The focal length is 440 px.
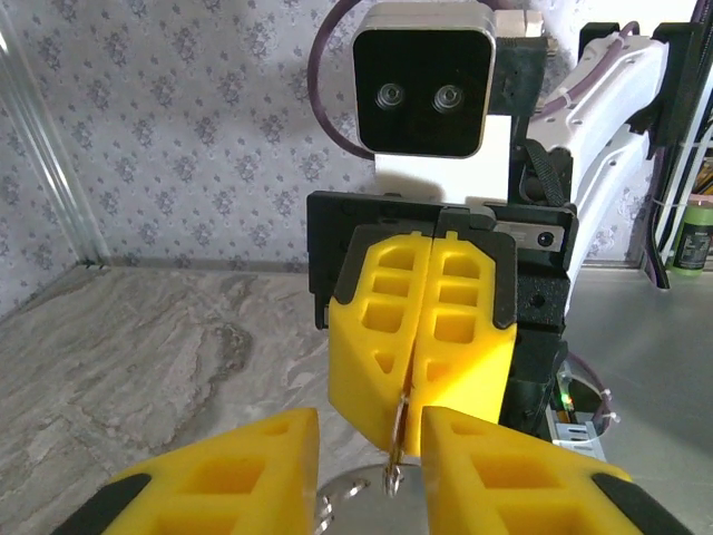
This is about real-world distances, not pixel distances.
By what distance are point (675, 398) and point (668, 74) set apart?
34.3 cm

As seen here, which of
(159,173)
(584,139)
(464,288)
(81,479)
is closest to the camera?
(464,288)

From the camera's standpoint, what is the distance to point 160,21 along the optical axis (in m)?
0.644

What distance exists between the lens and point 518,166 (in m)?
0.256

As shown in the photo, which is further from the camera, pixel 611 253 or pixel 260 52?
pixel 611 253

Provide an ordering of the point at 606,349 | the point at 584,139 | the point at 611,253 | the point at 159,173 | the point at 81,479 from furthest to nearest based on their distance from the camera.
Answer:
the point at 159,173 → the point at 611,253 → the point at 606,349 → the point at 81,479 → the point at 584,139

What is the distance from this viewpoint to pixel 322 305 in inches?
7.38

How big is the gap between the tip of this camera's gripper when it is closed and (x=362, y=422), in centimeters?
2.0

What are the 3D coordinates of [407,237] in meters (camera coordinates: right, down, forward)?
(0.014, -0.010, 0.139)

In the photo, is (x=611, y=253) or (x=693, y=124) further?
(x=611, y=253)

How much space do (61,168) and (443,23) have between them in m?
0.881

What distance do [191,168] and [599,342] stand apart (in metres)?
0.697

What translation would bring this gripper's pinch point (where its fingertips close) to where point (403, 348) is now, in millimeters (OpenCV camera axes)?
(9, -15, 16)

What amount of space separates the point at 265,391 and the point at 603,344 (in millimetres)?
433

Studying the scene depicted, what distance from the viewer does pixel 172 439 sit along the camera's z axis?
47.7 cm

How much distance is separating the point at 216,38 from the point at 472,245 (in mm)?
659

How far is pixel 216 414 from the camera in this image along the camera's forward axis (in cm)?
50.5

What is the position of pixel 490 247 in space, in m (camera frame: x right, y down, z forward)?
(0.040, -0.006, 0.135)

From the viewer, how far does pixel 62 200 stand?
2.649 feet

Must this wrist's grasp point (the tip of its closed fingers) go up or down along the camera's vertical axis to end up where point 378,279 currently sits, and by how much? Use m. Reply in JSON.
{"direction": "up", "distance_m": 0.032}

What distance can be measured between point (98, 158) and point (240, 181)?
0.873 feet

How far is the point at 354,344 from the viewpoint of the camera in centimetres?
11.1

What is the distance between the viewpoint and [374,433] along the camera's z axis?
0.354 feet

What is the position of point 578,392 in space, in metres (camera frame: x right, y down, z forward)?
(0.251, 0.144, 0.502)

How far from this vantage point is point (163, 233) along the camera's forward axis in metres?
0.848

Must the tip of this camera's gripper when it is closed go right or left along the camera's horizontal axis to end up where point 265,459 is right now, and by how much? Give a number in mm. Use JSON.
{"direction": "left", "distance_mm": 17}

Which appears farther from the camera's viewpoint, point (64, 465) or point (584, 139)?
point (64, 465)
